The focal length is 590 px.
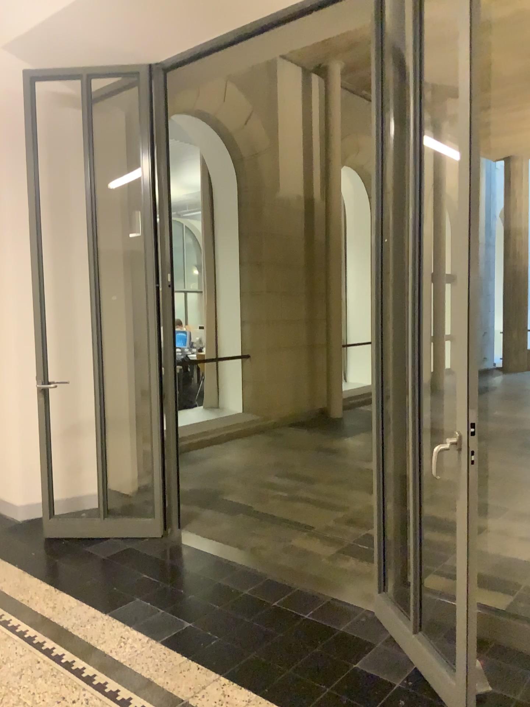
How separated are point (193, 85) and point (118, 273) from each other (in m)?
1.51

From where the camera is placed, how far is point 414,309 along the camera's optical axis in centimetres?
283

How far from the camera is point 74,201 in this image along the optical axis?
4.42 m

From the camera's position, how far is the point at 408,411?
2854 mm

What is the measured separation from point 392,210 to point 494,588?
2.02m

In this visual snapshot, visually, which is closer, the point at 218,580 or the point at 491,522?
the point at 218,580

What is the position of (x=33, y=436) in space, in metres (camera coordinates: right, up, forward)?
(-1.75, -0.69, 4.45)

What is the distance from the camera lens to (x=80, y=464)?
453 cm

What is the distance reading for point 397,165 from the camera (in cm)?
281

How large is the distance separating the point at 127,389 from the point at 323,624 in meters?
2.57

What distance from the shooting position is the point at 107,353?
4617 mm

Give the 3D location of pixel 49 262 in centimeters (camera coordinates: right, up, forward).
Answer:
(-158, 61, 433)

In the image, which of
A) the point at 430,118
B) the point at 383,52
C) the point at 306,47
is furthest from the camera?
the point at 306,47

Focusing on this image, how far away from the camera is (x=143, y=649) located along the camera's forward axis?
8.54 ft

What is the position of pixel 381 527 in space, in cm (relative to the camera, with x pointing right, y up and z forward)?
(61, -94, 304)

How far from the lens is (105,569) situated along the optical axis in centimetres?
341

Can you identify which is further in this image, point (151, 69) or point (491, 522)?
point (491, 522)

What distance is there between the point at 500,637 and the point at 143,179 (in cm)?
323

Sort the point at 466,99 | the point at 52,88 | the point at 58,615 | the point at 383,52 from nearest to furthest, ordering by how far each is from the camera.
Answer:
the point at 466,99 < the point at 383,52 < the point at 58,615 < the point at 52,88

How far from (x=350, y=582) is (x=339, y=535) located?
66cm

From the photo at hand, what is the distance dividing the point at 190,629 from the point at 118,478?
6.84 ft

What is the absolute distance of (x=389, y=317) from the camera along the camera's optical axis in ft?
9.51

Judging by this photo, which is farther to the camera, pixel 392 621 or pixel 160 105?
pixel 160 105
